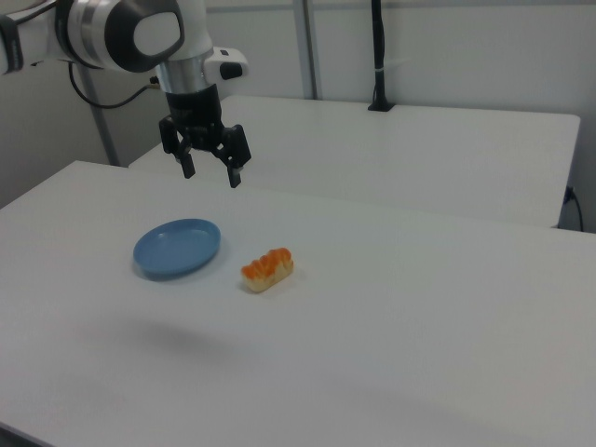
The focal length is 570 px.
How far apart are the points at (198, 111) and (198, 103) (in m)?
0.011
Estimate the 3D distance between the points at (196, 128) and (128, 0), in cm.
23.0
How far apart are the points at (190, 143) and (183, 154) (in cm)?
3.0
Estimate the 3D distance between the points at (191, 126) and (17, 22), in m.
0.254
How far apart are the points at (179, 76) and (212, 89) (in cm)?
6.0
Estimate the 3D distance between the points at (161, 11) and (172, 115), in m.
0.180
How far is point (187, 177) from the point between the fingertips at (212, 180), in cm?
4.4
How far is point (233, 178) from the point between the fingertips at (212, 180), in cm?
5.4
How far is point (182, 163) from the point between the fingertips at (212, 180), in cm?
5.5
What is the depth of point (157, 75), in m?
0.793
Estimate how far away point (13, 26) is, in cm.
67.1
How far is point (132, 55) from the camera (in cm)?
67.9
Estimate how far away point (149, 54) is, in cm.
69.1
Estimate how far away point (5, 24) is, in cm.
66.3
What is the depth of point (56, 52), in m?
0.728
